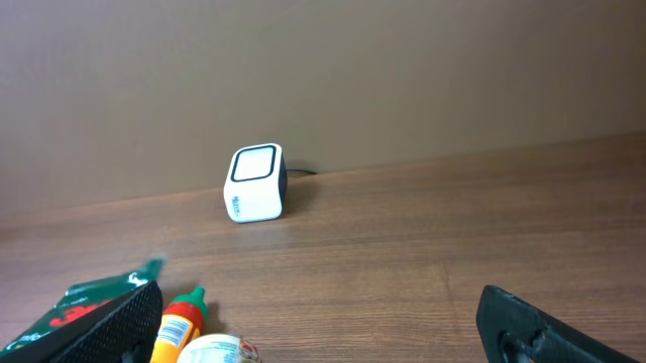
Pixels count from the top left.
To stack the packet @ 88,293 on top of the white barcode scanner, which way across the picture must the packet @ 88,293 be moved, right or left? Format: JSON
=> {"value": "right"}
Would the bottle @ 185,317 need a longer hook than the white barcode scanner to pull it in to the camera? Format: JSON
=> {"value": "no"}
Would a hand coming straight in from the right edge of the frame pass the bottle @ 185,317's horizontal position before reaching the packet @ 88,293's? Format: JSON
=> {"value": "yes"}
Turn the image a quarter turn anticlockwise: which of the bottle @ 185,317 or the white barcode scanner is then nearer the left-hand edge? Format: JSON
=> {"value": "the white barcode scanner"}
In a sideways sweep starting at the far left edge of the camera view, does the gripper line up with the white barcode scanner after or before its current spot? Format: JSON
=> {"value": "before"}
